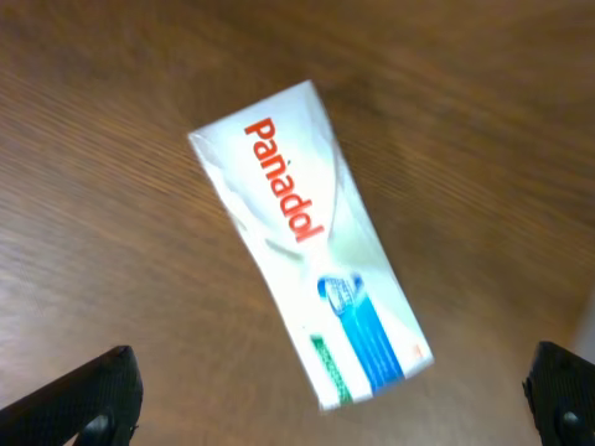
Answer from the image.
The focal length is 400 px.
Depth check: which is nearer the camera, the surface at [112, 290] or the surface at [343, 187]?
The surface at [343, 187].
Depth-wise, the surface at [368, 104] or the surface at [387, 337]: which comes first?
The surface at [387, 337].
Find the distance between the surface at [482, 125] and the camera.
17.5 centimetres.
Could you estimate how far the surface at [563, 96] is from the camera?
17.3 centimetres.
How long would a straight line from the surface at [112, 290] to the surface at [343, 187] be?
11.4 centimetres.
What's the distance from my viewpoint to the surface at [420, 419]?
18.8 centimetres.
